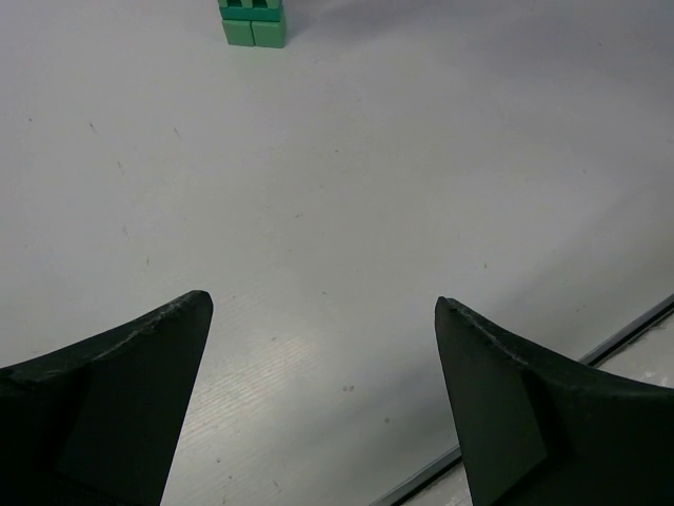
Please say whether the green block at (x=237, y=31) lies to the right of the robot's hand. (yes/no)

no

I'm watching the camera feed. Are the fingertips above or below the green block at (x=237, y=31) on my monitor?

below

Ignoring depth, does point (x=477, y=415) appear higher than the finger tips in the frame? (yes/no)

no

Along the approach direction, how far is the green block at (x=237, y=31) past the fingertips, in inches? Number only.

14.4

